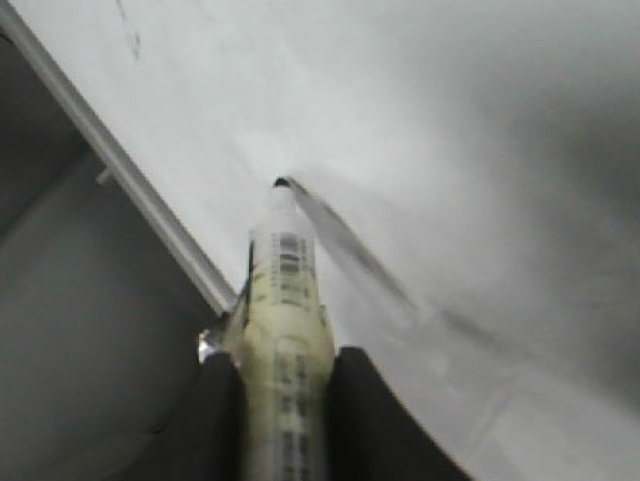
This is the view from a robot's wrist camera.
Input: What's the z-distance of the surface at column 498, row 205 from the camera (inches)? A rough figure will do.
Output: 5 in
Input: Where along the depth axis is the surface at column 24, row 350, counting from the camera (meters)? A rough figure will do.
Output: 1.38 m
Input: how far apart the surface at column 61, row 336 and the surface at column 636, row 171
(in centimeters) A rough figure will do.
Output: 139 cm
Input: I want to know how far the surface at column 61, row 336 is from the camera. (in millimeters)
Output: 1361 mm
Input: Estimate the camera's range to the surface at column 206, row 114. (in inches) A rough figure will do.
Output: 8 in
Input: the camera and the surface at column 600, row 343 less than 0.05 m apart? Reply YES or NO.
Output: NO
